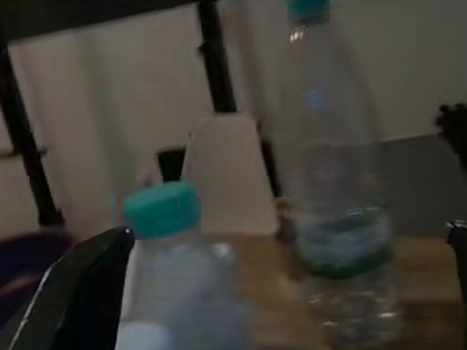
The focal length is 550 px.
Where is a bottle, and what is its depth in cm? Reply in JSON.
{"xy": [326, 141], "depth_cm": 34.6}
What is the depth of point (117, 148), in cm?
90.4
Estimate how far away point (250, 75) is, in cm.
79.6
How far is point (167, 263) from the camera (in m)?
0.207
